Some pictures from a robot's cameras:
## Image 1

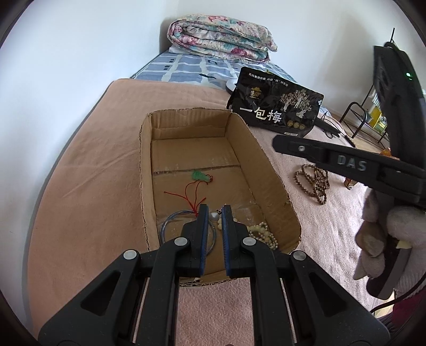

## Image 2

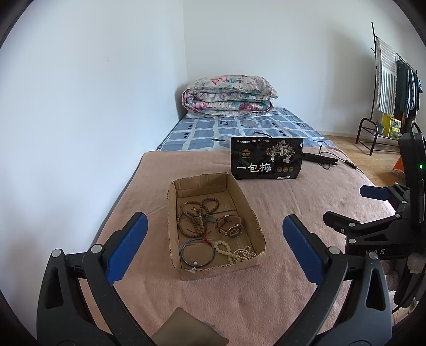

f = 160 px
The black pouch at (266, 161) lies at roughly fifty centimetres from the camera.
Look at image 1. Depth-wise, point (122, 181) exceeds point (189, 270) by sixteen centimetres.
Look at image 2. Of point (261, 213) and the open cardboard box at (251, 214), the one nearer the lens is the open cardboard box at (251, 214).
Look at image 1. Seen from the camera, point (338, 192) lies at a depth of thirty-one centimetres.
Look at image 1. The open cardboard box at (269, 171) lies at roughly twenty-three centimetres from the camera.
